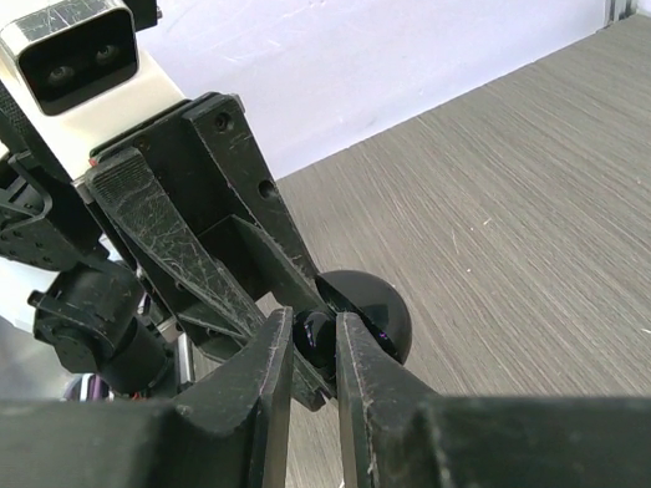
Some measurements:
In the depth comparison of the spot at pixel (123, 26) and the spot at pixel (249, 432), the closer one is the spot at pixel (249, 432).
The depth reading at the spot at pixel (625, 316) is 37.9 cm.
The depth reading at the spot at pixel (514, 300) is 42.2 cm.
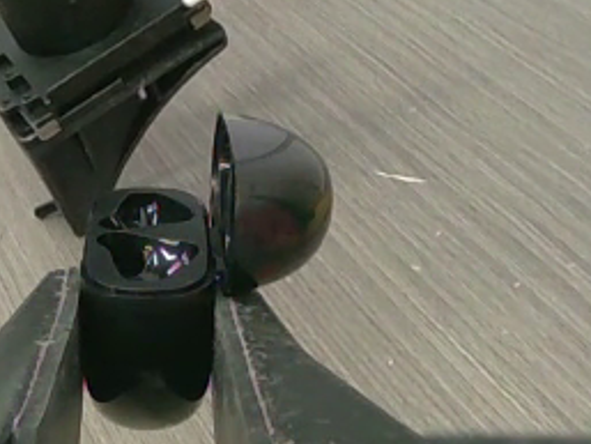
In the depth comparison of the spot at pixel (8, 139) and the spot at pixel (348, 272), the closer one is the spot at pixel (348, 272).
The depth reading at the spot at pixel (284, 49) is 54.3 cm.
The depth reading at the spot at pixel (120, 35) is 35.5 cm.
